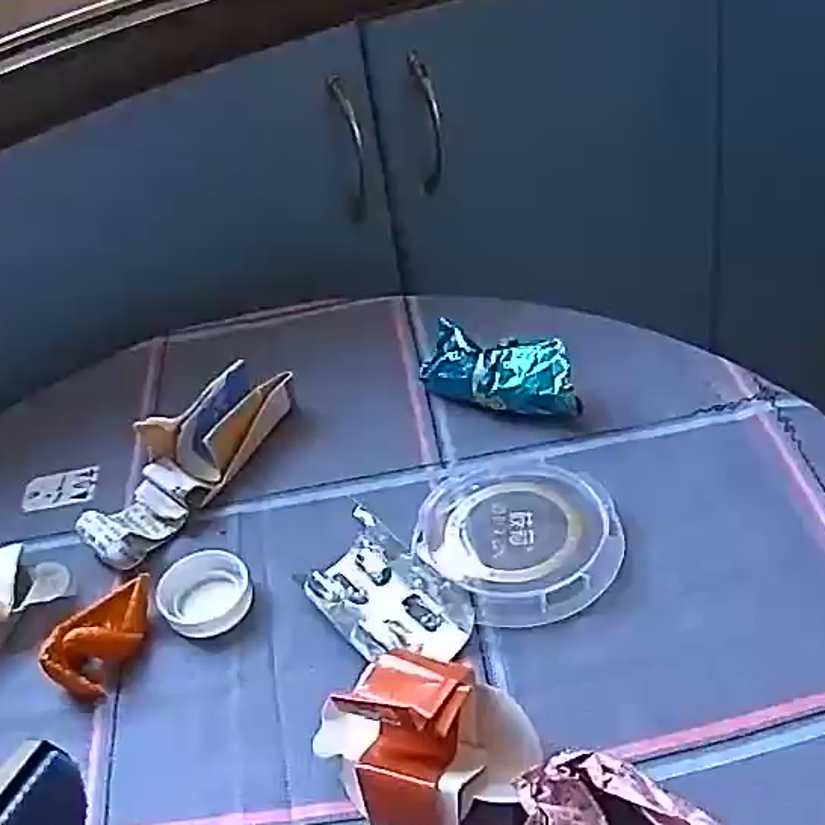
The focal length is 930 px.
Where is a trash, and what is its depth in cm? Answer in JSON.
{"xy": [516, 378], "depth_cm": 44.4}
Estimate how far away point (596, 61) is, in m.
0.710
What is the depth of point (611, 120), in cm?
75.3
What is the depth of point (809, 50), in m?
0.848
